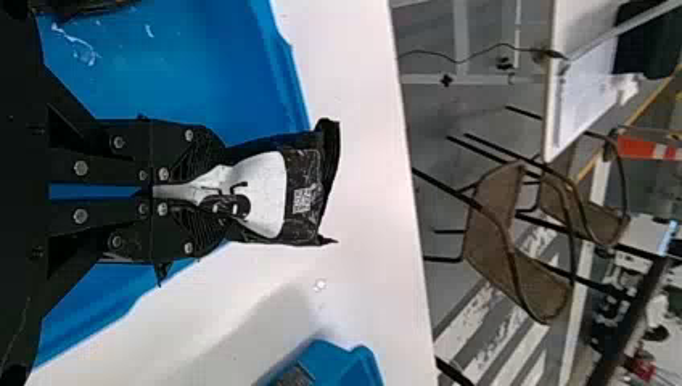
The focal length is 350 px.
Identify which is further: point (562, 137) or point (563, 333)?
point (563, 333)

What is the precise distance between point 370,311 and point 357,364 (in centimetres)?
9.4

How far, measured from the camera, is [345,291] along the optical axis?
18.10 inches

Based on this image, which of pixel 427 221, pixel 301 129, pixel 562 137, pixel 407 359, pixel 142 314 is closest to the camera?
pixel 301 129

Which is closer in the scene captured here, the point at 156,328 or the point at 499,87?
the point at 156,328

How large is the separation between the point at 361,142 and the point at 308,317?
0.734 feet

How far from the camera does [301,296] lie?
0.412 m

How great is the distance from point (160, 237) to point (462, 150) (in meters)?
2.050

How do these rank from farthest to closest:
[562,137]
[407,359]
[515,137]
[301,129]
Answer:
[515,137] > [562,137] > [407,359] > [301,129]

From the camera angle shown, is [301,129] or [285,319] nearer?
[301,129]

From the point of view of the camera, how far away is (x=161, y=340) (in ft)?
1.033

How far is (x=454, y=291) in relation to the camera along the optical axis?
2431 mm

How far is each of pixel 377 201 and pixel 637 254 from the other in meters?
1.989

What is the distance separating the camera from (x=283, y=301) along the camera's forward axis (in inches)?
15.62

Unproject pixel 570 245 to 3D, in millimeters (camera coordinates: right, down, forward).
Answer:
(1064, 250, 1607)

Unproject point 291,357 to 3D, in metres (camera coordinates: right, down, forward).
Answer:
(-0.061, 0.205, 0.427)

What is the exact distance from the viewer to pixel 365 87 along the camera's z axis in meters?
0.393

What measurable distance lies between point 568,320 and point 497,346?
2.613 meters

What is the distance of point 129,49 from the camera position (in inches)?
9.51

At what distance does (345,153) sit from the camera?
0.398m

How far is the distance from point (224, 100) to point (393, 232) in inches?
11.88

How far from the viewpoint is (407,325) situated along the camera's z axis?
0.590 m

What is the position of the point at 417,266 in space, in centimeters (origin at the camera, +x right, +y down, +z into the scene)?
(12.3, 12.1, 56.3)
